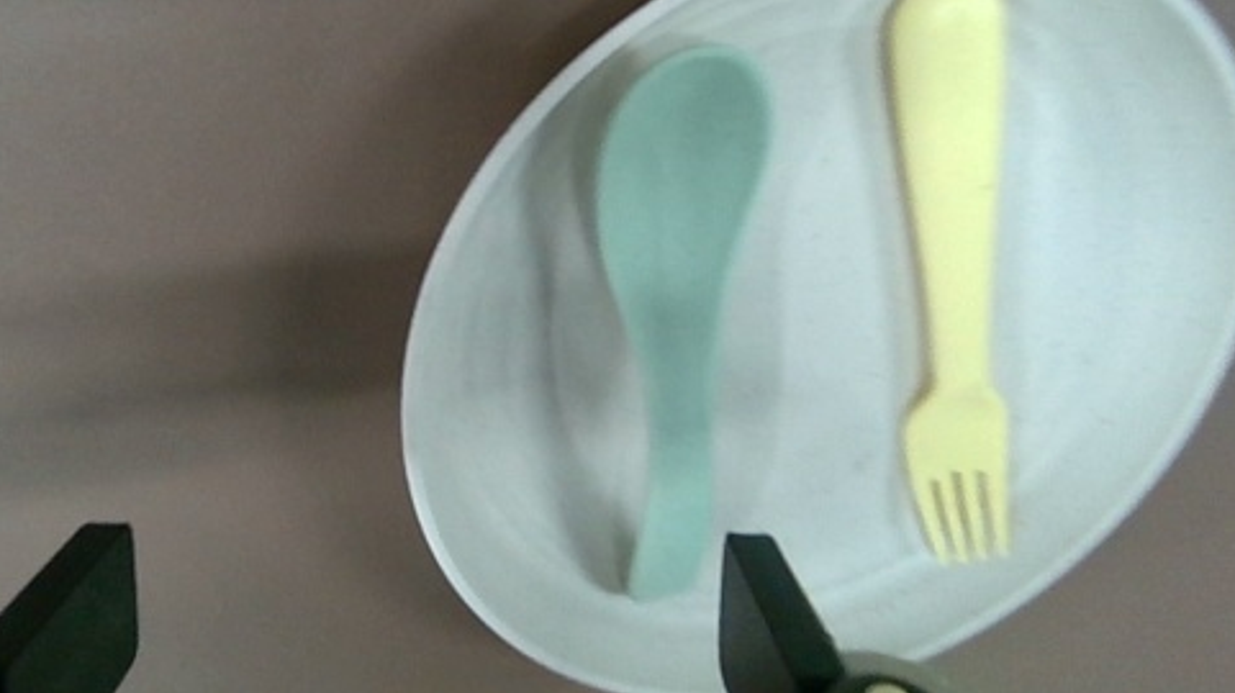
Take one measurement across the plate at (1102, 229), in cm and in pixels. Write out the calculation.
Actual size ≈ 20.7 cm
Edges: (443, 566), (1227, 44)
Size in pixels = √((1227 − 443)² + (566 − 44)²) = 942 px
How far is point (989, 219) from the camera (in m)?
0.23
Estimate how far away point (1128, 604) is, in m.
0.31
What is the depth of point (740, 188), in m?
0.21
